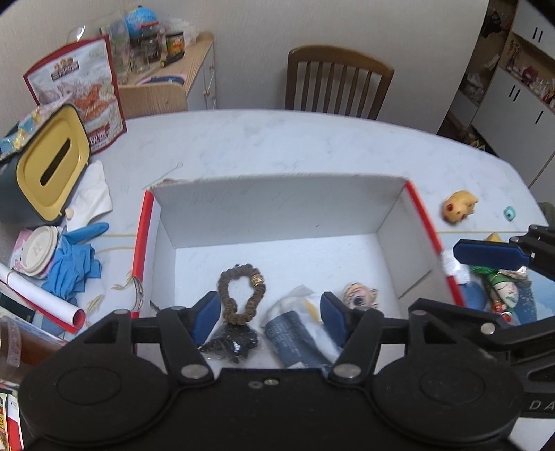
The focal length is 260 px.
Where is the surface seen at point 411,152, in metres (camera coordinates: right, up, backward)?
(0.293, 0.178, -0.468)

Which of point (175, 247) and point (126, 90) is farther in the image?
point (126, 90)

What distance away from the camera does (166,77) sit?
0.53 metres

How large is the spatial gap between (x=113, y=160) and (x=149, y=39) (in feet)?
1.70

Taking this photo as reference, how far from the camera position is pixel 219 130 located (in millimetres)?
450

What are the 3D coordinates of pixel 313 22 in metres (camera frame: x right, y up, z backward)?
(0.164, 0.859, -0.759)

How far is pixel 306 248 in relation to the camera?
32.0 cm

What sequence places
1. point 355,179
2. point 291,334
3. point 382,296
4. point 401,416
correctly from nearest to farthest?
point 401,416
point 291,334
point 355,179
point 382,296

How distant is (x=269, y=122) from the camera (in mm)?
471

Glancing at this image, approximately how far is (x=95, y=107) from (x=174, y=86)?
0.17 meters

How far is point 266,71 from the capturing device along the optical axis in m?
0.95

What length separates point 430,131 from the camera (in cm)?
122.1

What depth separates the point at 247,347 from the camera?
0.23m

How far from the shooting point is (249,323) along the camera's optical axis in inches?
10.38

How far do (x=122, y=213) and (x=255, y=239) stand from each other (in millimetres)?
203

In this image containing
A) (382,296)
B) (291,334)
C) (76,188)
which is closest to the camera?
(291,334)

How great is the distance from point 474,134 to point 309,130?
2.61 metres

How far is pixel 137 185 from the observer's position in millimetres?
364

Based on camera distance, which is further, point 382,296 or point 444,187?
point 444,187

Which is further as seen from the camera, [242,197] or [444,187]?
[444,187]

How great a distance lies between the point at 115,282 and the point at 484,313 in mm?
348

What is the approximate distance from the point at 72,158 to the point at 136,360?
1.411 ft

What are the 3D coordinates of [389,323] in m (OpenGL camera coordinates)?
(0.045, -0.034, -0.089)
